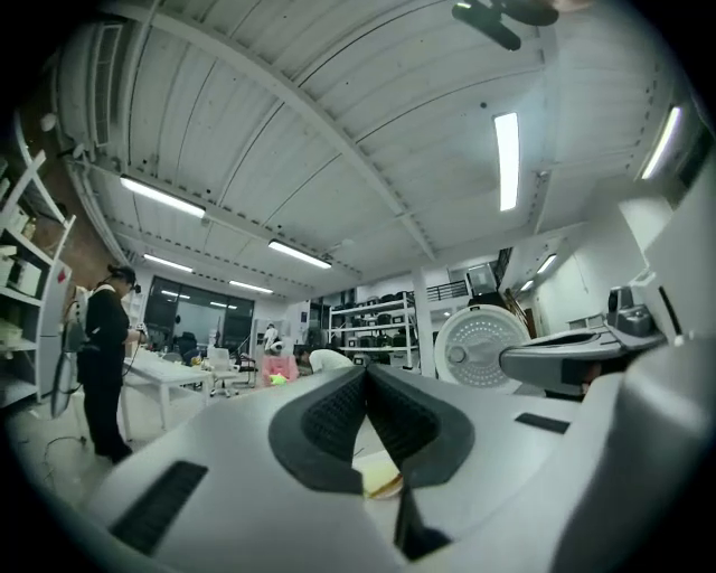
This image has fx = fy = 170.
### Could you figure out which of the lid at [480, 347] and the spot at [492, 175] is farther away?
spot at [492, 175]

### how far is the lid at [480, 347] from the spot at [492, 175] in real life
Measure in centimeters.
230.2

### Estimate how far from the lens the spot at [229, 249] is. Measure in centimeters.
288.6

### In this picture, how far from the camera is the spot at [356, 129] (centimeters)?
121.2

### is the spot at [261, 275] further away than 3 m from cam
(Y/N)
Y.

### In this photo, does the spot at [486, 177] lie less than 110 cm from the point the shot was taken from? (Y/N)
N.

